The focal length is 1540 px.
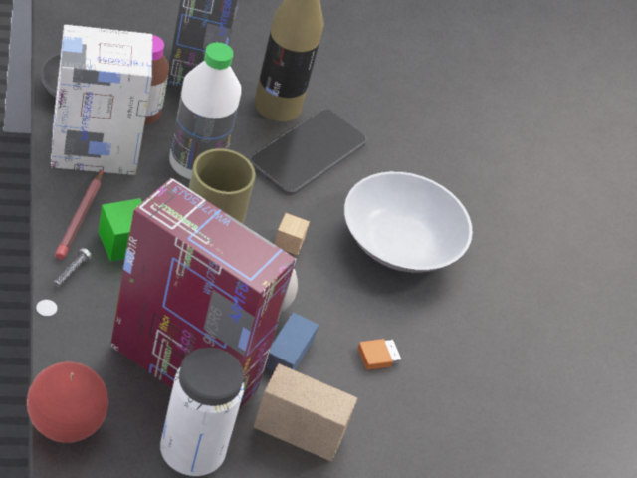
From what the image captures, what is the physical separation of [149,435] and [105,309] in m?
0.167

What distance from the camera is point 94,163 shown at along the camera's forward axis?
1.764 metres

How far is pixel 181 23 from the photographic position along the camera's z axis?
5.993 feet

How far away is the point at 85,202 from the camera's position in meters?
1.726

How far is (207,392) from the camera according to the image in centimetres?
143.1

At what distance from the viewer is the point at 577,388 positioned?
1.704 meters

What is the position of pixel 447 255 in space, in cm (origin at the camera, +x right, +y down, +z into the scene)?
(14.9, 1.9, 177.6)

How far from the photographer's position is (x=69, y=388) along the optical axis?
4.848 feet

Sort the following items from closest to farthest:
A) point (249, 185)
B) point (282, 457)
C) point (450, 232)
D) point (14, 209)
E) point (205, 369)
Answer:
point (205, 369), point (282, 457), point (249, 185), point (450, 232), point (14, 209)

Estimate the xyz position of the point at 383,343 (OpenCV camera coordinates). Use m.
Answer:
(0.071, 0.113, 1.677)

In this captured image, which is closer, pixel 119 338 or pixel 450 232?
pixel 119 338

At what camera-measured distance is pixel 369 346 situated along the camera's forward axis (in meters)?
1.670

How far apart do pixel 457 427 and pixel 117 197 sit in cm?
46.7

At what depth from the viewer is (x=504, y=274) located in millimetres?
1798

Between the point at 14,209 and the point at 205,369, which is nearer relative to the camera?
the point at 205,369

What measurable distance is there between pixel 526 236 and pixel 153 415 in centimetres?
53.6

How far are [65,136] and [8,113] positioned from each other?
3.071 feet
